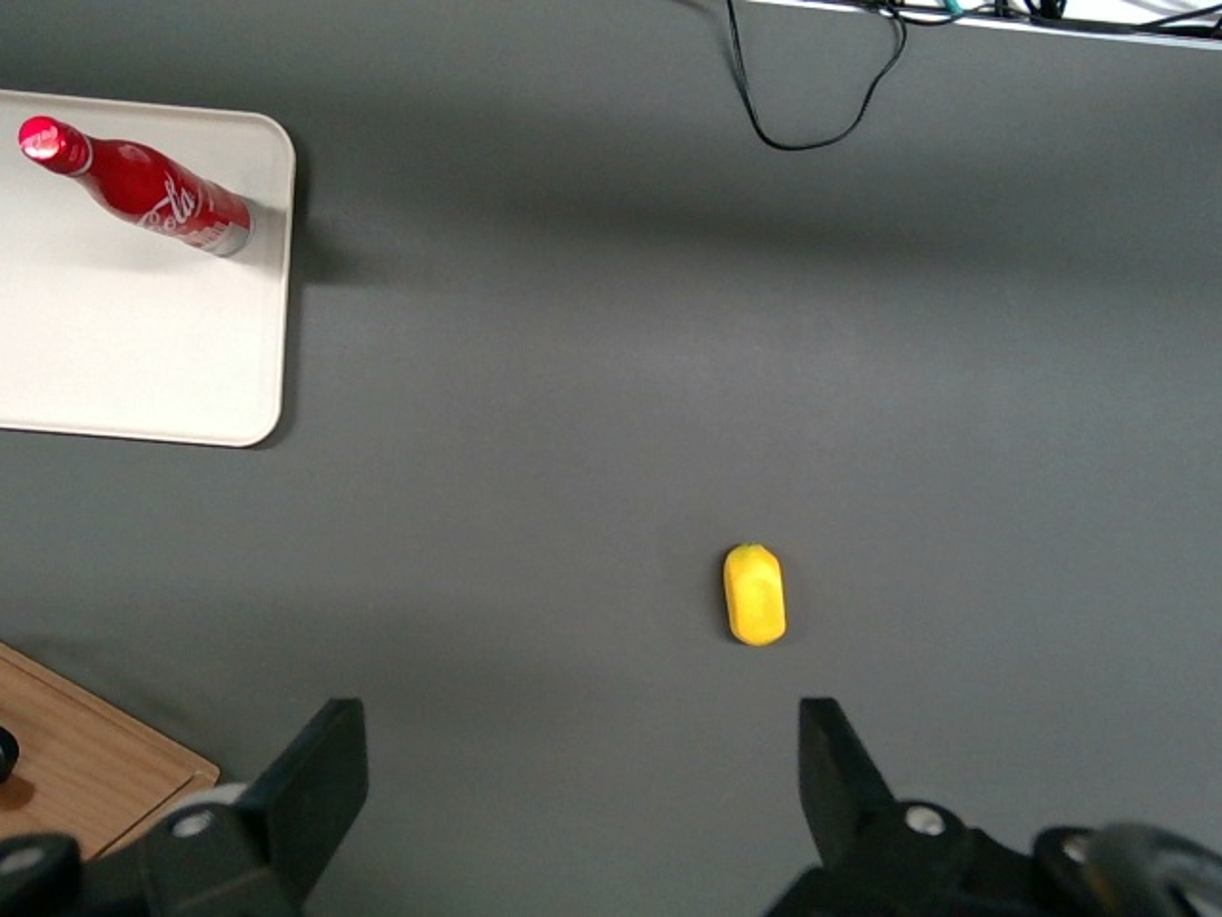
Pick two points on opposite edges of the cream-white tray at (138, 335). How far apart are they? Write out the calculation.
Real size: about 26.7 cm
Edges: (128, 435), (150, 105)
Apparent size = sqrt((150 - 128)^2 + (435 - 105)^2) = 331 px
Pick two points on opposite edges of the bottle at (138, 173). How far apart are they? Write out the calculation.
Real size: about 4.8 cm
Edges: (117, 216), (150, 150)
Apparent size = sqrt((150 - 117)^2 + (216 - 150)^2) = 74 px
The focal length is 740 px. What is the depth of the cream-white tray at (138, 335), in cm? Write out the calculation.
Depth = focal length * real size / apparent size = 740 * 26.7 / 331 = 59.7 cm
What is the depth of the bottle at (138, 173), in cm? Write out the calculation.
Depth = focal length * real size / apparent size = 740 * 4.8 / 74 = 48.0 cm
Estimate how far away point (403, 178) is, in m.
0.595
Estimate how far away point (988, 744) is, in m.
0.632
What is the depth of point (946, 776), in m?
0.633
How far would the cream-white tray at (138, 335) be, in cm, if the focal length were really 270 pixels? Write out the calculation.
Depth = focal length * real size / apparent size = 270 * 26.7 / 331 = 21.8 cm
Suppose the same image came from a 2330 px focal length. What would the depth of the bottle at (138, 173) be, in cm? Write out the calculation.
Depth = focal length * real size / apparent size = 2330 * 4.8 / 74 = 151.1 cm
